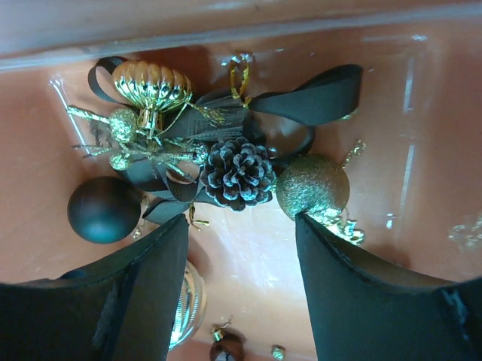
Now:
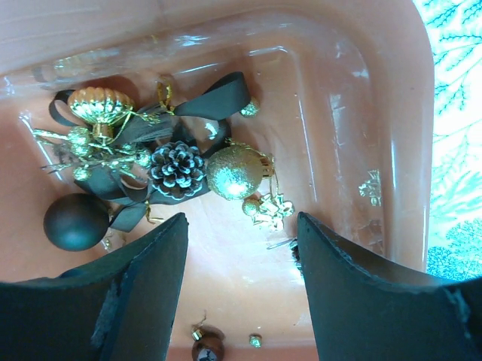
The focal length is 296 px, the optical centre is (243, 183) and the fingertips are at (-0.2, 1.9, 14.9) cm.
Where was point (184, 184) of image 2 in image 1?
[248, 198]
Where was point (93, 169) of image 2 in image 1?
[136, 160]
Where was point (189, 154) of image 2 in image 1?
[257, 159]
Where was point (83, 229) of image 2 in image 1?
[109, 220]
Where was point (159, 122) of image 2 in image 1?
[224, 122]
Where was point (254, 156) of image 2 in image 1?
[340, 175]
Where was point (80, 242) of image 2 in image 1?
[105, 234]
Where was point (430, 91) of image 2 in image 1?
out of view
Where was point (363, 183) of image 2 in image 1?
[462, 223]
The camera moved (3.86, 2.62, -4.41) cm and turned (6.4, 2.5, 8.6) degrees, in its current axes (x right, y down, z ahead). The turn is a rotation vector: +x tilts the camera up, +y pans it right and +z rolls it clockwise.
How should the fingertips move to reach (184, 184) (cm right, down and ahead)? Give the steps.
Same point in image 1: (248, 198)
Lens distortion: small
Corrected for the turn = (248, 198) rotated by (-6.4, -2.5, -8.6) degrees = (240, 231)
Disparity in x = 240 - 184 = 56 px
Pixels from centre = 240 - 243 = -3 px
Depth = (focal length * move right - pixels from centre * move ahead) / disparity = (296 * 3.86 - (-3) * (-4.41)) / 56 = (1142.56 - 13.23) / 56 = 1129.33 / 56 = 20.2 cm
Right of the camera = (x - centre x) * depth / focal length = (184 - 243) * 20.2 / 296 = -4.0 cm
Down from the camera = (y - centre y) * depth / focal length = (184 - 183) * 20.2 / 296 = 0.1 cm
Offset = (right, down, depth) - fingertips = (-4.0, 0.1, 20.2) - (-0.2, 1.9, 14.9) = (-3.8, -1.8, 5.3) cm
Between the fingers? no
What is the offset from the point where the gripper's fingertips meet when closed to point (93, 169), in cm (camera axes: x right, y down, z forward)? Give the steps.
Same point in image 1: (136, 160)
Lens distortion: small
Corrected for the turn = (136, 160) rotated by (-6.4, -2.5, -8.6) degrees = (121, 210)
Disparity in y = 210 - 169 = 41 px
Pixels from centre = 210 - 183 = 27 px
Depth = (focal length * move down - pixels from centre * move ahead) / disparity = (296 * 2.62 - 27 * (-4.41)) / 41 = (775.52 - (-119.07)) / 41 = 894.59 / 41 = 21.8 cm
Right of the camera ~ -11.2 cm
Down from the camera ~ -1.1 cm
Offset = (right, down, depth) - fingertips = (-11.2, -1.1, 21.8) - (-0.2, 1.9, 14.9) = (-11.0, -3.0, 6.9) cm
Between the fingers? no
